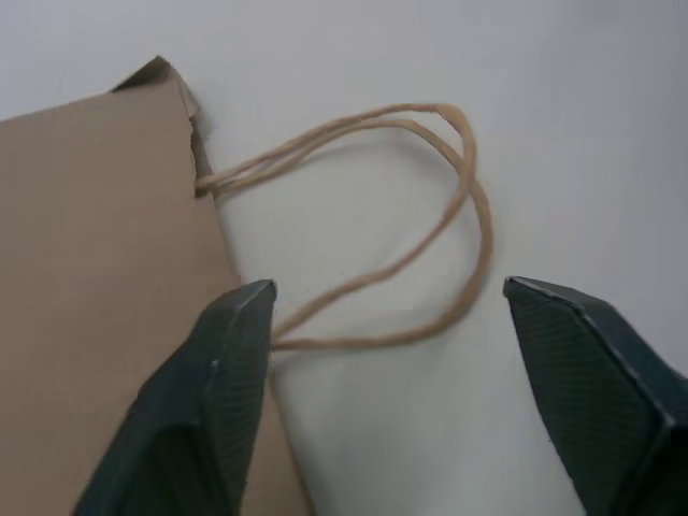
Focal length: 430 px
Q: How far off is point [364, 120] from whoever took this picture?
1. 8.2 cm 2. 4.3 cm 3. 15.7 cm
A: 3. 15.7 cm
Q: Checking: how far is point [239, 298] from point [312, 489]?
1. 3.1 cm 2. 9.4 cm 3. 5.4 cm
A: 3. 5.4 cm
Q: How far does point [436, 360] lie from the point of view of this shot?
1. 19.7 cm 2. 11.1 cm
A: 2. 11.1 cm
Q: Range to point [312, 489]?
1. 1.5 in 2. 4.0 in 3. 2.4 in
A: 2. 4.0 in
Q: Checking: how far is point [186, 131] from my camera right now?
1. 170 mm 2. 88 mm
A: 1. 170 mm
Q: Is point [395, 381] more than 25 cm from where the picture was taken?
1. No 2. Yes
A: 1. No
